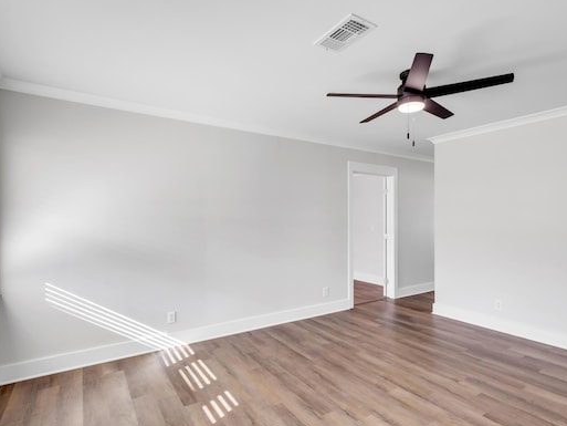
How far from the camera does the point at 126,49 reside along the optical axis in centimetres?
228

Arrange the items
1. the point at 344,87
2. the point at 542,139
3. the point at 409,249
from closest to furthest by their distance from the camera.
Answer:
the point at 344,87
the point at 542,139
the point at 409,249

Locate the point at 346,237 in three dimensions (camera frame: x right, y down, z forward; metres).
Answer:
(0.95, 0.37, 4.78)

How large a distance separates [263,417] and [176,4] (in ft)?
8.52

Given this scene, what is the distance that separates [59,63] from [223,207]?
6.32ft

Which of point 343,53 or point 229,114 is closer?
point 343,53

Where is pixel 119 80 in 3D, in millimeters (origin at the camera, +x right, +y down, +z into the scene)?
(-1356, -1102, 2776)

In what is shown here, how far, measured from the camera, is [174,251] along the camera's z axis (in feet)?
11.4

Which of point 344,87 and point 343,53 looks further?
point 344,87

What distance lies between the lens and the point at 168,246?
3.45 metres

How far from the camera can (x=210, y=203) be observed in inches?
146

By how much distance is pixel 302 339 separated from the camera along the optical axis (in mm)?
3615

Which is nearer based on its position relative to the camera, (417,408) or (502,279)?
(417,408)

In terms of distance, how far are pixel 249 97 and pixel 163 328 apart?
2.49 m

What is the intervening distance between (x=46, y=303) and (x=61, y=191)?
99 cm

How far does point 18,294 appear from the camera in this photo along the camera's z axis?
9.18 ft

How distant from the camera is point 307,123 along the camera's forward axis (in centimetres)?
386

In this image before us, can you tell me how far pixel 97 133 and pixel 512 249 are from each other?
467cm

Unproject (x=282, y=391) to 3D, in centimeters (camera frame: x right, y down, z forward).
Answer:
(0, 141, 252)

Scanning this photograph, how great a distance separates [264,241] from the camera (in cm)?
407

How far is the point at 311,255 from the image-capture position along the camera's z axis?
4453 mm

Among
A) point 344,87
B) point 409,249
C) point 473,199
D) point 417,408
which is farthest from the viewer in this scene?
point 409,249

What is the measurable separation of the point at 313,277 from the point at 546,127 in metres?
3.24
